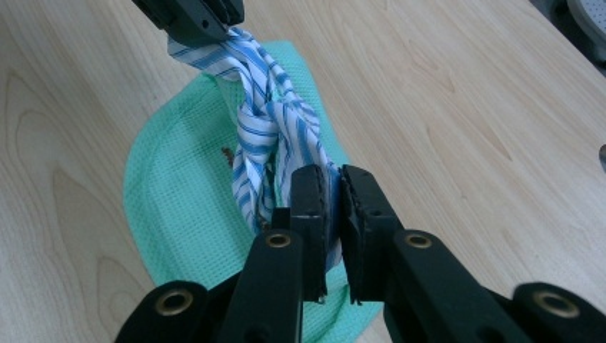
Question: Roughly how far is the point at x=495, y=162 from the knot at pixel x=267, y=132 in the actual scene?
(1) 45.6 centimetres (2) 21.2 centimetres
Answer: (2)

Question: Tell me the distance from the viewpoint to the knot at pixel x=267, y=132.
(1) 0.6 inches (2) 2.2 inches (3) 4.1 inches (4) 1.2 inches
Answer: (3)

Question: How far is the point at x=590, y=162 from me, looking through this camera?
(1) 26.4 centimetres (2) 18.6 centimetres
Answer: (1)

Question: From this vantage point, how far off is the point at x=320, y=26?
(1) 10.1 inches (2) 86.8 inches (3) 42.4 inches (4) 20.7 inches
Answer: (1)

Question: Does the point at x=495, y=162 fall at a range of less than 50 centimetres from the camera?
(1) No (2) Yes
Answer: (2)

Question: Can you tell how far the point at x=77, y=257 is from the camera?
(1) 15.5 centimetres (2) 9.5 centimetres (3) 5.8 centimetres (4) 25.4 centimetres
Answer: (1)

